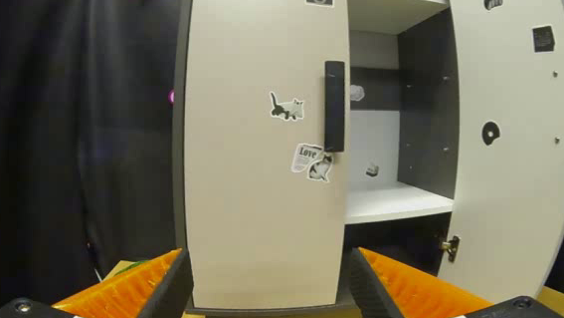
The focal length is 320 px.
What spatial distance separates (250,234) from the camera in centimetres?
48.9

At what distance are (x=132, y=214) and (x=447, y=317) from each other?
1.002 m

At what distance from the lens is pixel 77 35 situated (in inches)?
29.75

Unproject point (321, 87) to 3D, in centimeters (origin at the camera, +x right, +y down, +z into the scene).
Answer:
(6.1, -12.2, 46.6)

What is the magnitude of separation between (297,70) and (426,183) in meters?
0.446

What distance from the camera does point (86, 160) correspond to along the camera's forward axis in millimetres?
860

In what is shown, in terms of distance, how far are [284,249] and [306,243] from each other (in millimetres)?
37

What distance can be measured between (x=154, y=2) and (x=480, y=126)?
0.938 metres

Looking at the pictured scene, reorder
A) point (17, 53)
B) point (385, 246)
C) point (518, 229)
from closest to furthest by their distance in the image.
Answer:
1. point (518, 229)
2. point (17, 53)
3. point (385, 246)

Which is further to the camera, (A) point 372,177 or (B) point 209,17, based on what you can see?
(A) point 372,177

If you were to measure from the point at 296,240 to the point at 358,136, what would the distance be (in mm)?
421

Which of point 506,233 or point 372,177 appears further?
point 372,177

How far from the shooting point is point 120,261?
0.950 metres

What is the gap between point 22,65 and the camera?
1.699 ft

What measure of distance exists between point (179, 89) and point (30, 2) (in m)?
0.523

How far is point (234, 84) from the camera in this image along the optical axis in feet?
1.465

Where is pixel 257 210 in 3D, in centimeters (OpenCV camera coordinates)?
(-3.8, 9.1, 48.4)

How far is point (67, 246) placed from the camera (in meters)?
0.760

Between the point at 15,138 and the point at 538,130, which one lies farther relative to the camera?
the point at 15,138

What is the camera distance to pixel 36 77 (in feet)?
1.941

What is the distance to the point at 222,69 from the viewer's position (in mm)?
440

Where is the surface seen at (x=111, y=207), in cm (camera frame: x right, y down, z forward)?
(-53.7, 19.4, 90.7)

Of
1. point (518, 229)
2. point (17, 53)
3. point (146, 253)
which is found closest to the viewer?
point (518, 229)
